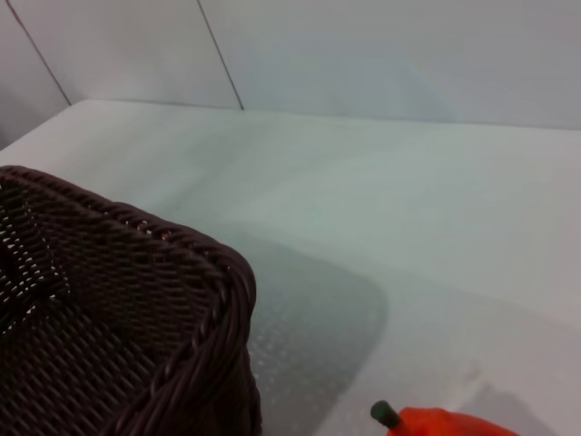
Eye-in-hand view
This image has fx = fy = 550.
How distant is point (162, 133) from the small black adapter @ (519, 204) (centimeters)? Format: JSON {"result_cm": null}
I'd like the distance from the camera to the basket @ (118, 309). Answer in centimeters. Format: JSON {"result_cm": 46.2}
